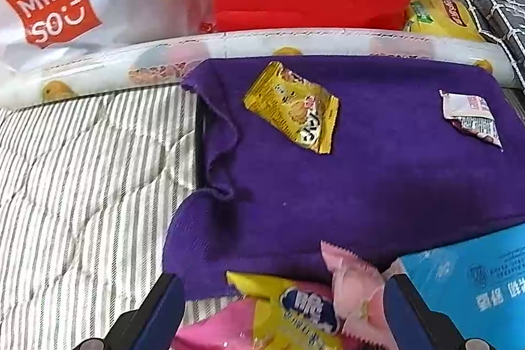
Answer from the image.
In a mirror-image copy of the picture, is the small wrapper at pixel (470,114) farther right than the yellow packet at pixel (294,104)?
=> No.
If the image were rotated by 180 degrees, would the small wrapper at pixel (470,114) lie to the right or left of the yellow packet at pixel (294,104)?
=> Left.
